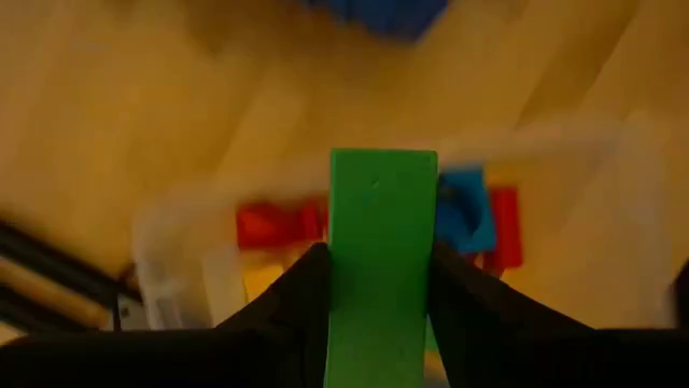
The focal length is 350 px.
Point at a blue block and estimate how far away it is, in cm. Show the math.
Position in the image: (465, 230)
Edge pixels: (454, 171), (468, 253)
Span in pixels = √((468 − 454)² + (253 − 171)²) = 83 px
Actual span ≈ 6.0 cm
Distance = focal length × actual span ÷ span in pixels = 350 × 6.0 ÷ 83 = 25.3 cm
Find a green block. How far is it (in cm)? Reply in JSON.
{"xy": [383, 179], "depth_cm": 9.3}
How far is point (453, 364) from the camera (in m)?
0.081
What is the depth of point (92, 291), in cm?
29.6
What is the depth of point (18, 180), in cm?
30.6
